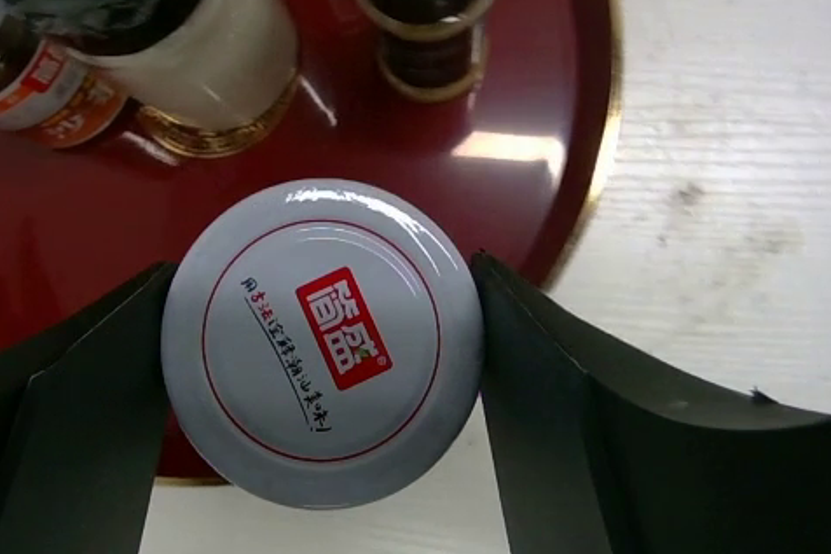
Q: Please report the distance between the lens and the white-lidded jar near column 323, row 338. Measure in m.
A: 0.128 m
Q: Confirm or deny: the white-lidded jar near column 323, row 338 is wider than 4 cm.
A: yes
